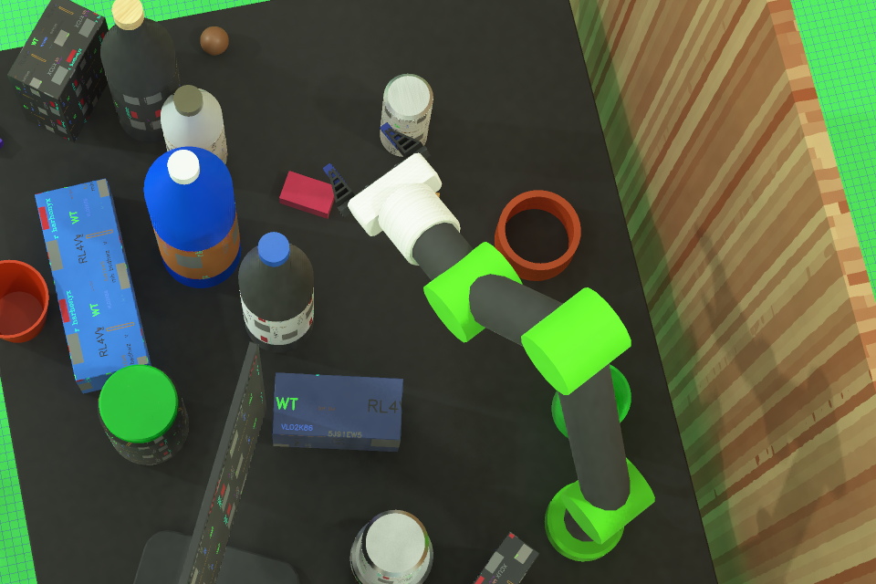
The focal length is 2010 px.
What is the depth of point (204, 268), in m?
2.136
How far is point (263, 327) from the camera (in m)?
2.093
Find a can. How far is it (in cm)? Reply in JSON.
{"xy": [407, 109], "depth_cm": 213.8}
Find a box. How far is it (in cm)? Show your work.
Pixel: (92, 282)
Edge pixels: (71, 186), (113, 373)
Apparent size = √((113 − 71)² + (373 − 186)²) = 192 px
Actual size ≈ 21.0 cm
Depth = focal length × actual size ÷ apparent size = 2010 × 21.0 ÷ 192 = 219.8 cm
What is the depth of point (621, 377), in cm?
214.1
